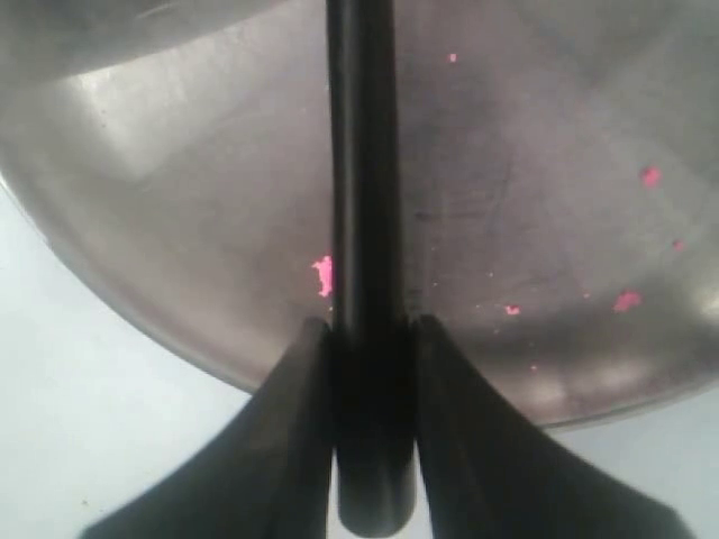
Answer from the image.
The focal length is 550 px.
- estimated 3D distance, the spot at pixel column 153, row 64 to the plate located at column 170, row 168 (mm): 27
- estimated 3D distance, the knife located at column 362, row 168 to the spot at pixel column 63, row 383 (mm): 129
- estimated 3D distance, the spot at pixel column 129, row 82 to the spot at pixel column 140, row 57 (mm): 7
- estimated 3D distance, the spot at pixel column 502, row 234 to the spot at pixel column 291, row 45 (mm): 73
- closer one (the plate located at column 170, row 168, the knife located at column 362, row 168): knife
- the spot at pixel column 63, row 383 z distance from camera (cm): 18.2
